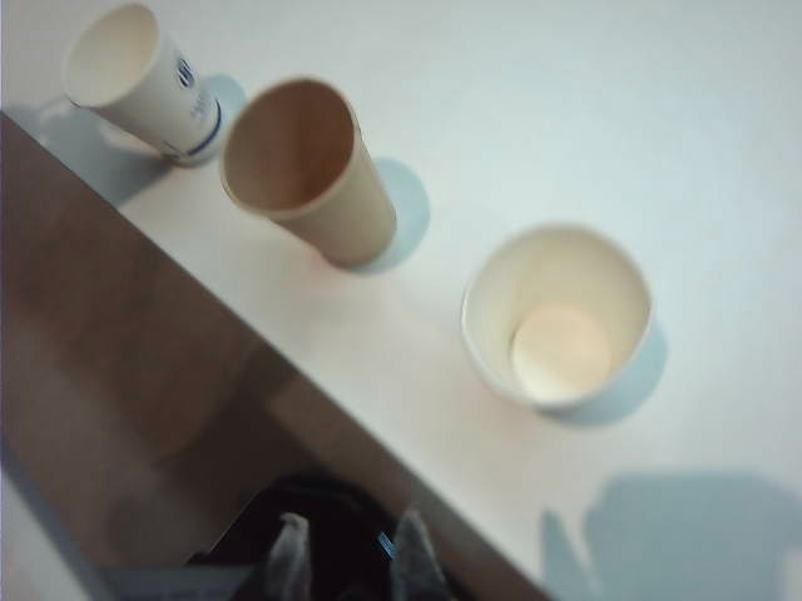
- Operator question: is the tan cup @ x=296, y=165 to the gripper's left in this view?
Options: Yes | No
- Yes
- Robot self-check: advance 5 inches in gripper direction; still short of the tan cup @ x=296, y=165?
Options: No | Yes
- Yes
